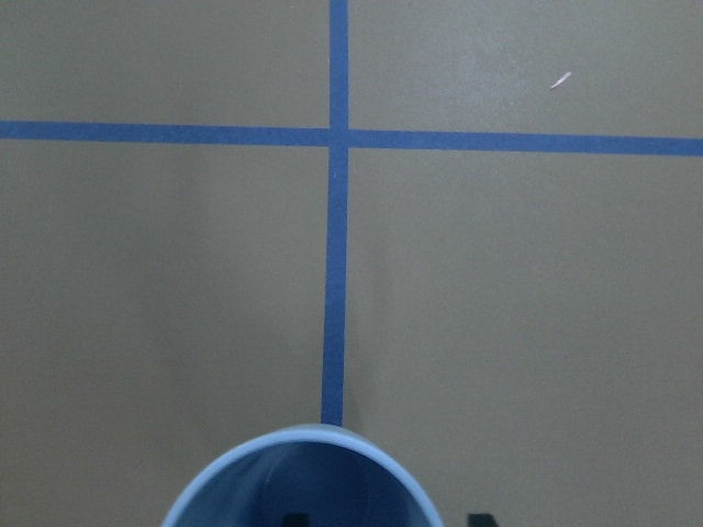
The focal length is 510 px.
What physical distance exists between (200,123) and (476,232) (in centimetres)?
15.2

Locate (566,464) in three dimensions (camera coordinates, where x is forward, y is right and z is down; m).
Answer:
(0.238, 0.100, 0.093)

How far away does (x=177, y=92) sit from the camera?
10.53 inches

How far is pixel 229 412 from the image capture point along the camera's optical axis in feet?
0.78

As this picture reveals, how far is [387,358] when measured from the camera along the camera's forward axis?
0.24 meters

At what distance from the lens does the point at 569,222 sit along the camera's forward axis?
0.26 meters

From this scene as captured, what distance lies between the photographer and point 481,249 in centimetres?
25.7

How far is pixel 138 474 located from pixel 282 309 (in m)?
0.10

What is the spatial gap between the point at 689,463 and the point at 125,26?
0.36 metres

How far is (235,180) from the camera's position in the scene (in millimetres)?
259

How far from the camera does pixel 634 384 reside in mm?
246

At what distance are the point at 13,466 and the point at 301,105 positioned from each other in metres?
0.22

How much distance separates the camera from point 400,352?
0.25 meters

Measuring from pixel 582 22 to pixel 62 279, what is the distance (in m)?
0.31

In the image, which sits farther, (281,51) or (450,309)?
(281,51)

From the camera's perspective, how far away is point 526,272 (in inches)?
10.05

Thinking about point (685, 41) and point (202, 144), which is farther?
point (685, 41)

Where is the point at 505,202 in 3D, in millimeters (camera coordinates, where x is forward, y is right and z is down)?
(262, 79, -33)

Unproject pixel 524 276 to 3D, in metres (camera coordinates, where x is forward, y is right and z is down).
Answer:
(0.255, 0.086, 0.005)

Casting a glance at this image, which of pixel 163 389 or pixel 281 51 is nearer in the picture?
pixel 163 389

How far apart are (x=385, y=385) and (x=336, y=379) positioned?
23mm
